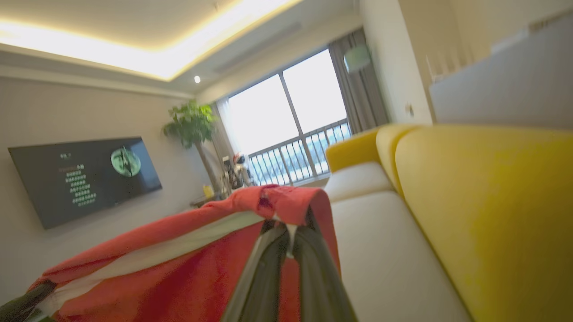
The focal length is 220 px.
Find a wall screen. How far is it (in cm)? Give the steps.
Location: (81, 174)
Endpoints: (76, 142), (100, 210)
Size in the image = sqrt((100 - 76)^2 + (210 - 142)^2) = 72 px
True size: about 65.3 cm
Depth = focal length * true size / size in the image = 220 * 65.3 / 72 = 199.5 cm
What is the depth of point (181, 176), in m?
2.88
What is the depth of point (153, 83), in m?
2.88
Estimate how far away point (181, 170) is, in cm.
292.6
